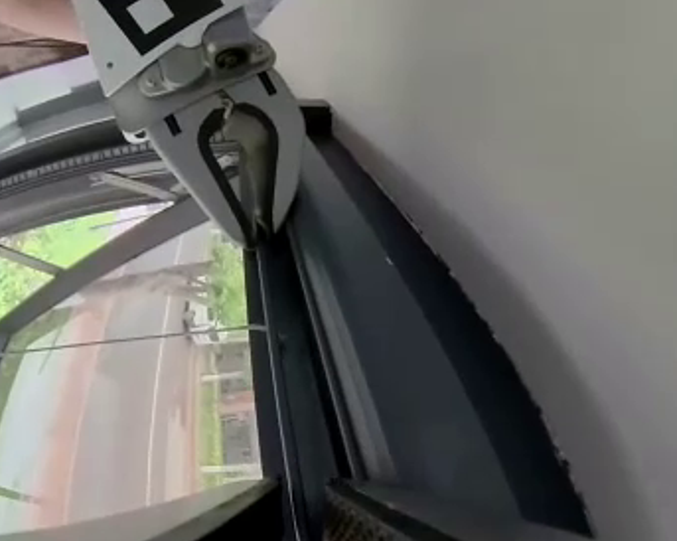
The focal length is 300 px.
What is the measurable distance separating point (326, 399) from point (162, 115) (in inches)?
7.35

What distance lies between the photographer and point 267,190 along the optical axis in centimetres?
19.9

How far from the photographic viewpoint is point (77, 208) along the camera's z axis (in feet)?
1.314

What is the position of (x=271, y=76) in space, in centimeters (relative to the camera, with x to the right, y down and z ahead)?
(-4.0, -13.0, 18.4)

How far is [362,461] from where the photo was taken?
0.100 meters

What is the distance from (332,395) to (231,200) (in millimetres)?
140

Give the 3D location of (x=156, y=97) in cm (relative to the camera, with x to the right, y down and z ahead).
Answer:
(-10.4, -11.0, 15.5)

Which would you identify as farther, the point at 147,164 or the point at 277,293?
the point at 147,164

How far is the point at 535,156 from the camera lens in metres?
0.111

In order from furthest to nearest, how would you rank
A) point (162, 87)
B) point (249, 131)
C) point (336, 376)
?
1. point (249, 131)
2. point (162, 87)
3. point (336, 376)

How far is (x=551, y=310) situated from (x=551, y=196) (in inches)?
1.72

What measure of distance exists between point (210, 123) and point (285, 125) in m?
0.048

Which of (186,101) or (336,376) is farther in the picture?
(186,101)

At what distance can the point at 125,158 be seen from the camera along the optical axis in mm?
381

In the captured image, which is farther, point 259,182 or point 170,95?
point 259,182

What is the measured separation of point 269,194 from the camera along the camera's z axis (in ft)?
0.651

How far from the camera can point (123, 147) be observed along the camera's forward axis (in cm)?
37.7

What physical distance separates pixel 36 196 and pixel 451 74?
58.2 cm

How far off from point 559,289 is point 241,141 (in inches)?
7.87

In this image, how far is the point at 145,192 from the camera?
42.2cm

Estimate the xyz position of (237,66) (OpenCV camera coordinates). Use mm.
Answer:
(-58, -131, 169)

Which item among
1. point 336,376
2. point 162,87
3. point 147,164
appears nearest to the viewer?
point 336,376

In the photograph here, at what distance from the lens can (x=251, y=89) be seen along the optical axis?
179 millimetres
